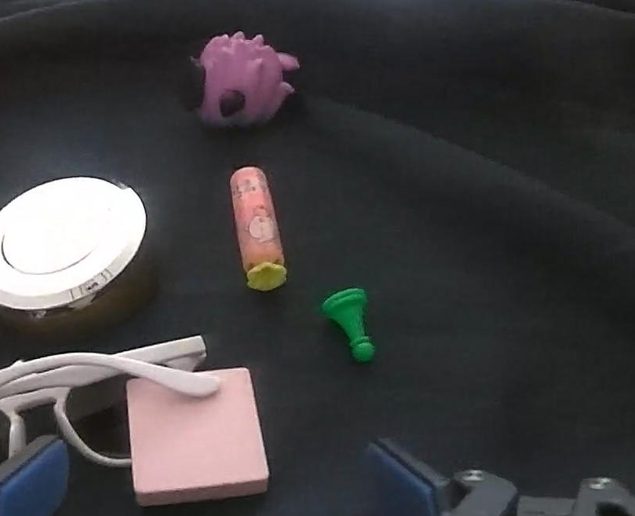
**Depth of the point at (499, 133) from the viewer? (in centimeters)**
29.5 cm

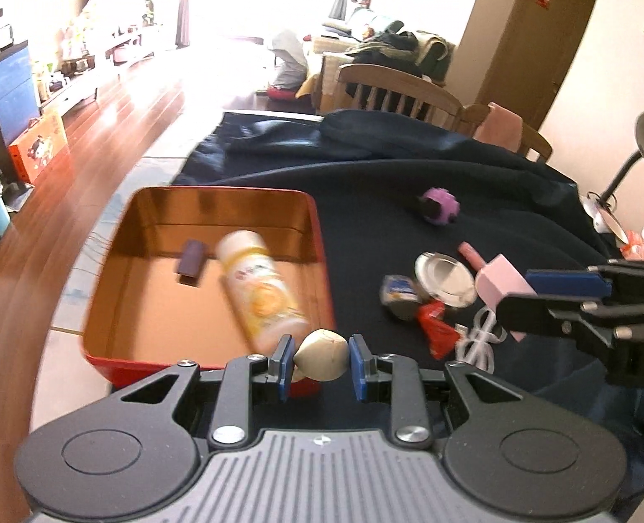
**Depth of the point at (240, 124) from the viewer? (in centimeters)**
49.3 cm

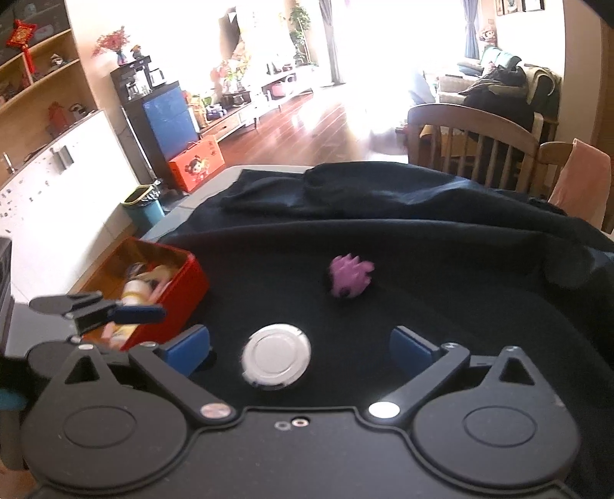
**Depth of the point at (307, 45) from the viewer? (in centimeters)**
354.6 cm

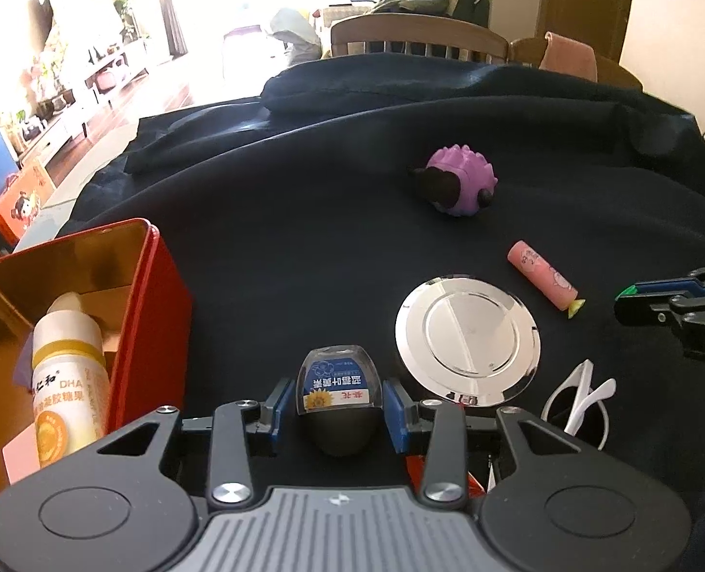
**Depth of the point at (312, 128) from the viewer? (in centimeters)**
24.6 cm

